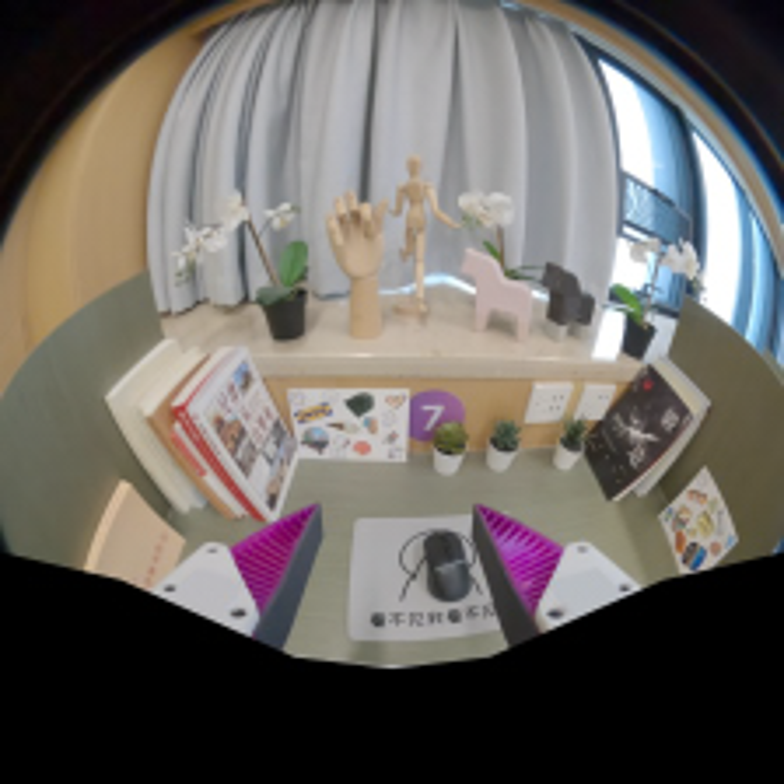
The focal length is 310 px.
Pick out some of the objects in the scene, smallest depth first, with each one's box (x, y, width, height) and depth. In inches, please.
- book: [140, 350, 105, 168]; 12.6 in
- black computer mouse: [424, 532, 48, 70]; 13.3 in
- book: [105, 340, 101, 174]; 14.8 in
- white potted orchid: [175, 192, 133, 148]; 16.0 in
- book: [584, 368, 109, 132]; 16.6 in
- wooden hand model: [326, 192, 62, 148]; 16.7 in
- white potted orchid: [458, 192, 84, 88]; 18.1 in
- wooden mannequin figure: [392, 158, 70, 157]; 18.1 in
- pink horse figurine: [462, 248, 70, 92]; 19.4 in
- small potted succulent: [434, 420, 35, 56]; 19.8 in
- white wall socket: [525, 382, 49, 42]; 20.0 in
- small potted succulent: [553, 416, 35, 53]; 20.0 in
- white wall socket: [574, 385, 42, 35]; 20.3 in
- small potted succulent: [486, 420, 36, 52]; 20.4 in
- sticker sheet: [287, 388, 123, 74]; 20.9 in

